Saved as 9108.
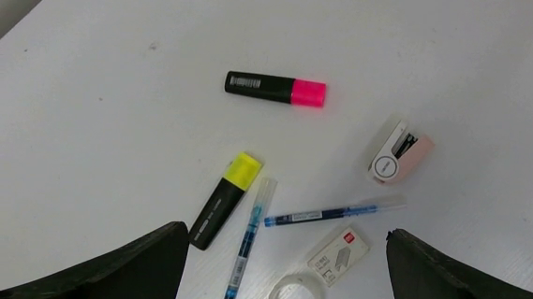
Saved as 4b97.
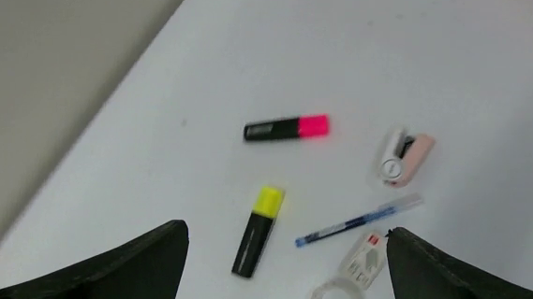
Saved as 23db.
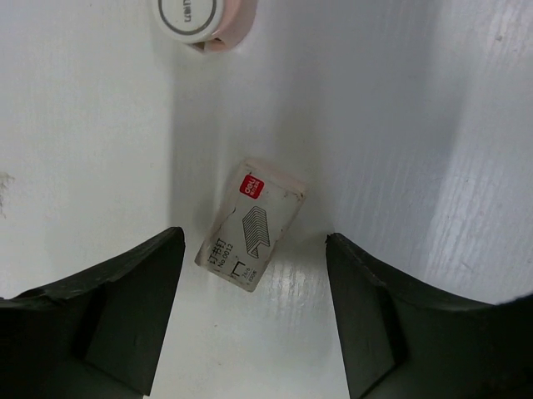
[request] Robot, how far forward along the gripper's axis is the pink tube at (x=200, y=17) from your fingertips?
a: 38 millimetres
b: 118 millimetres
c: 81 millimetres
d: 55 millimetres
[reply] a
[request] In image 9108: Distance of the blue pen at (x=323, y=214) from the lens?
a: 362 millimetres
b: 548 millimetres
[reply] a
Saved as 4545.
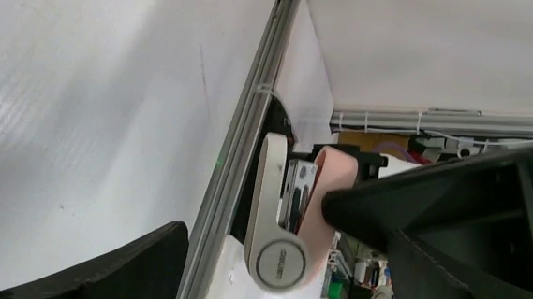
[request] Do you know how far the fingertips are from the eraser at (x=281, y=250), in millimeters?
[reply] 16 millimetres
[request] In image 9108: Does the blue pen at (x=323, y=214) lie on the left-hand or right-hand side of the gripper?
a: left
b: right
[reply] b
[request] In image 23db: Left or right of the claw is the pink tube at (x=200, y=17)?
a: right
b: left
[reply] b
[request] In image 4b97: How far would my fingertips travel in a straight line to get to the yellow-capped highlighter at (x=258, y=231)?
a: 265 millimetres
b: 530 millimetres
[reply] a
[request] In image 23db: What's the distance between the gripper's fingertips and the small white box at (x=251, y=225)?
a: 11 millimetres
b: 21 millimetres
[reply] a
